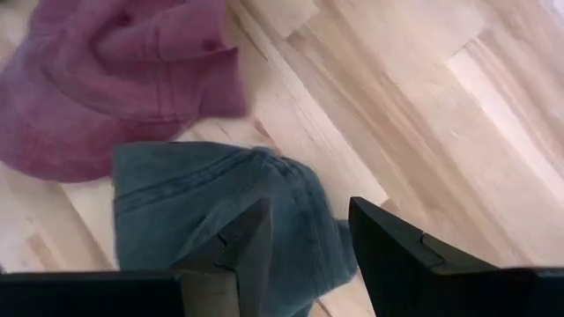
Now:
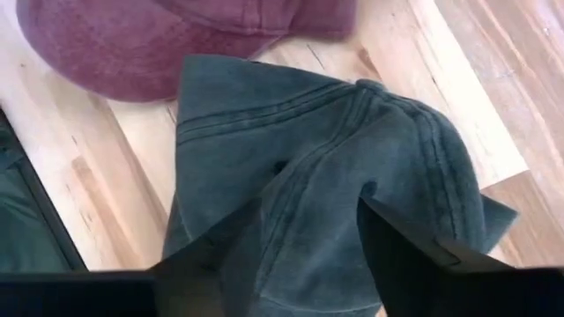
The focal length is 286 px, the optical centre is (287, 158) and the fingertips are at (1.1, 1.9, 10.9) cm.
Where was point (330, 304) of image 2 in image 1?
out of view
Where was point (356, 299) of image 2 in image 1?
out of view
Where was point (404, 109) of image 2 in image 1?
[279, 169]
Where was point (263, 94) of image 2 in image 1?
[185, 166]
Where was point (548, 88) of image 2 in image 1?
[389, 137]
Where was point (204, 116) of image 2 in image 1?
[135, 191]
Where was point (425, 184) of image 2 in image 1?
[299, 223]
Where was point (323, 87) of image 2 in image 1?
[229, 156]
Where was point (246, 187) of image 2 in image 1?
[172, 242]
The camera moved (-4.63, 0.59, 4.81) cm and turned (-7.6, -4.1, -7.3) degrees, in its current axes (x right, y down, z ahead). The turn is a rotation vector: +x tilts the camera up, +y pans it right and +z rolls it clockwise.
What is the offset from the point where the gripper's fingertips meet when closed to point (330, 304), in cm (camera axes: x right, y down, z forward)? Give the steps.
In image 1: out of view, so can't triangulate
Depth by eye ≈ 13.9 cm
Right of the camera = (x - centre x) · depth / focal length = (330 - 287) · 13.9 / 286 = 2.1 cm
Down from the camera = (y - centre y) · depth / focal length = (304 - 158) · 13.9 / 286 = 7.1 cm
From the fingertips = (right, down, depth) - fingertips = (2.1, 7.1, 13.9) - (1.1, 1.9, 10.9) = (1.0, 5.2, 3.0) cm
Between the fingers? no
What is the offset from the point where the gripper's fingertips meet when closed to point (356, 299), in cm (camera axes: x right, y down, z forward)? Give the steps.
In image 1: out of view, so can't triangulate
Depth by eye ≈ 13.8 cm
Right of the camera = (x - centre x) · depth / focal length = (356 - 287) · 13.8 / 286 = 3.3 cm
Down from the camera = (y - centre y) · depth / focal length = (299 - 158) · 13.8 / 286 = 6.8 cm
From the fingertips = (right, down, depth) - fingertips = (3.3, 6.8, 13.8) - (1.1, 1.9, 10.9) = (2.2, 4.9, 2.9) cm
Between the fingers? no
